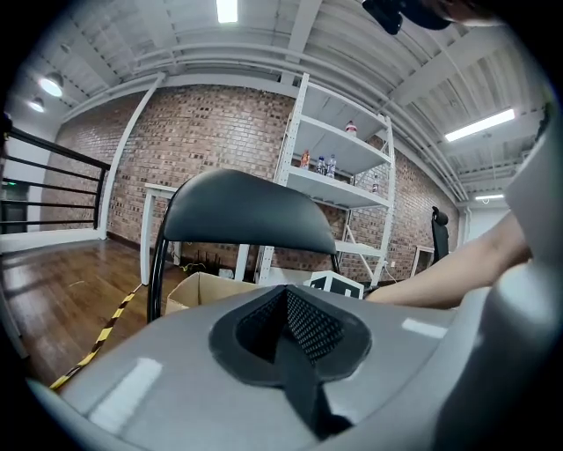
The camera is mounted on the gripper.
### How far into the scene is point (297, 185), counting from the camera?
43 inches.

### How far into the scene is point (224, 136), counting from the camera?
51 inches.

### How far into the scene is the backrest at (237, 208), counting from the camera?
11 inches.

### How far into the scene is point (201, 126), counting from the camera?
49 inches.

